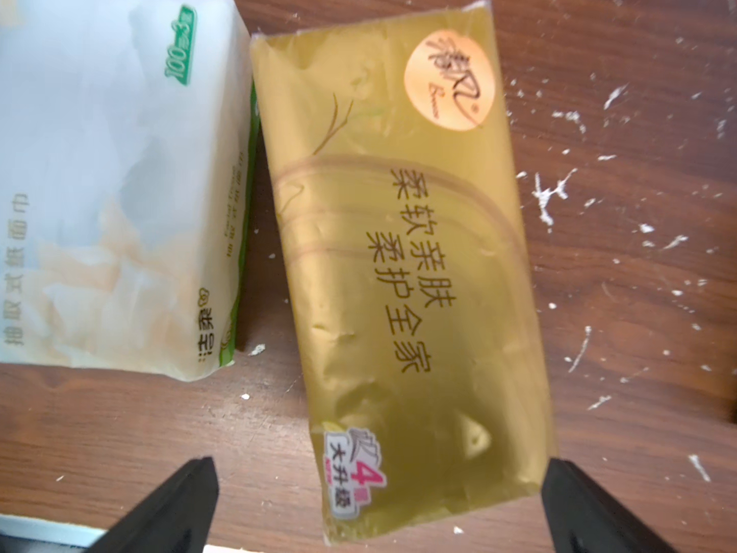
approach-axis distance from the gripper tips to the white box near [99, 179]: 2.1 inches
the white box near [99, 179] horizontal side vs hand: Left
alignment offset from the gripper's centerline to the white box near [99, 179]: Left by 3.6 inches; up by 2.4 inches
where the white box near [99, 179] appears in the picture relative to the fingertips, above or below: Above
